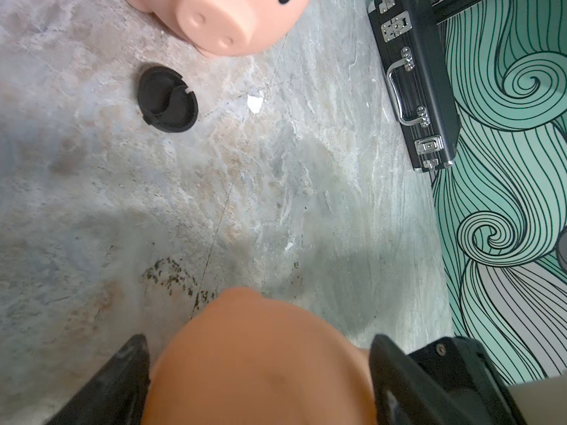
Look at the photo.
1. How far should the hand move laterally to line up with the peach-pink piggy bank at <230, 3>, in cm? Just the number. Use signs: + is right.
-1.1
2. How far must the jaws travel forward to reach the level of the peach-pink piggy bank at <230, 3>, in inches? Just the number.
3.0
